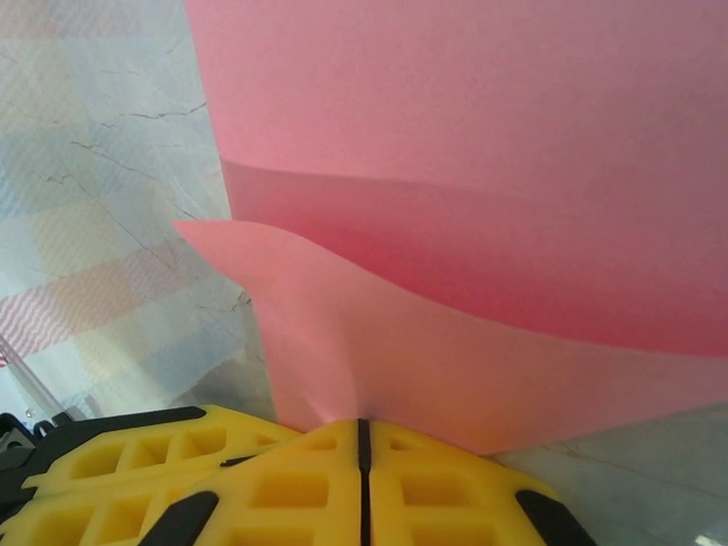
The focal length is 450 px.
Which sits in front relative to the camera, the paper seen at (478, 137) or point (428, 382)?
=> The paper seen at (478, 137)
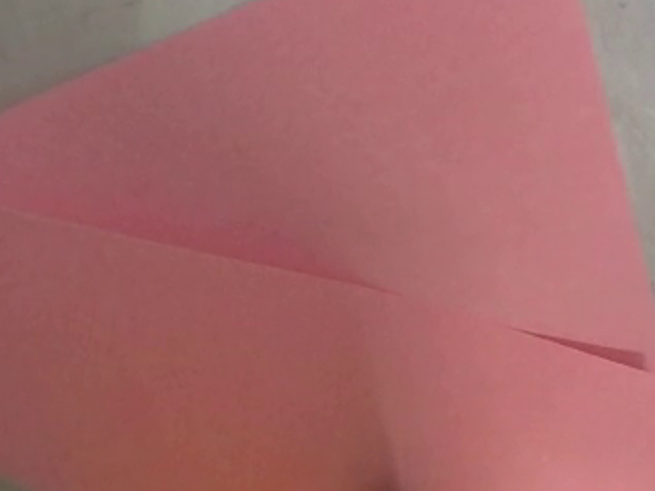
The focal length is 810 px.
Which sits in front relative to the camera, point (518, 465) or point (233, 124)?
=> Point (233, 124)
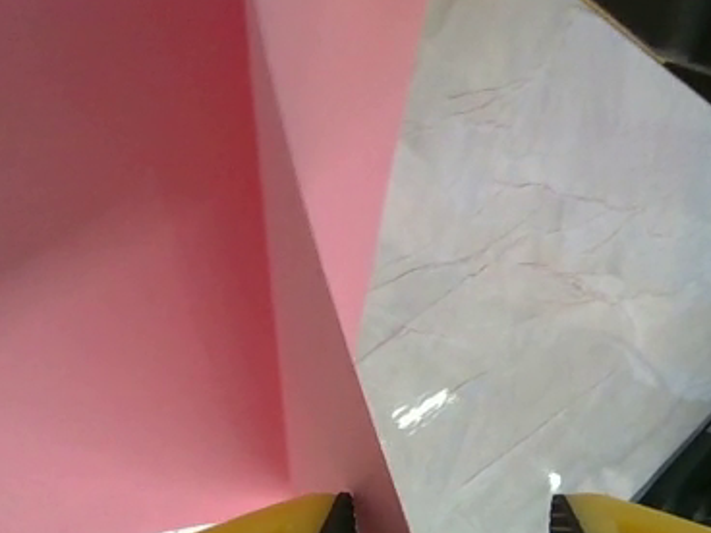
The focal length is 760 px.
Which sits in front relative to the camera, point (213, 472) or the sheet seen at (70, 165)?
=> The sheet seen at (70, 165)
